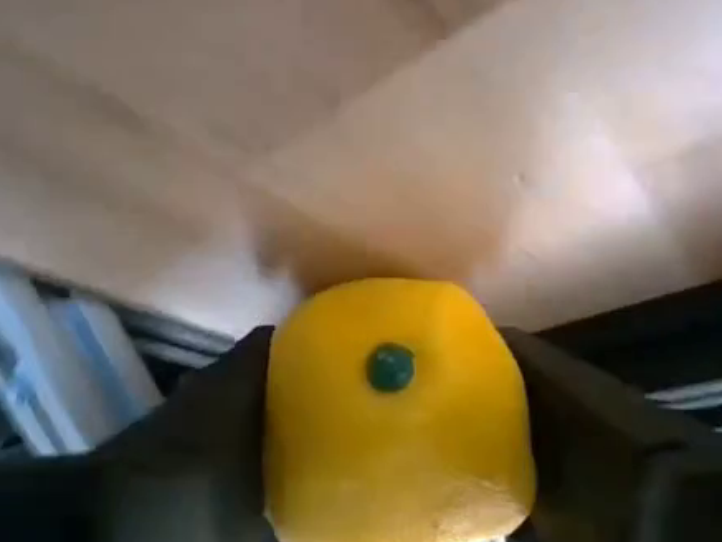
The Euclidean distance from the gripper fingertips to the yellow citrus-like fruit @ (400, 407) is three centimetres.
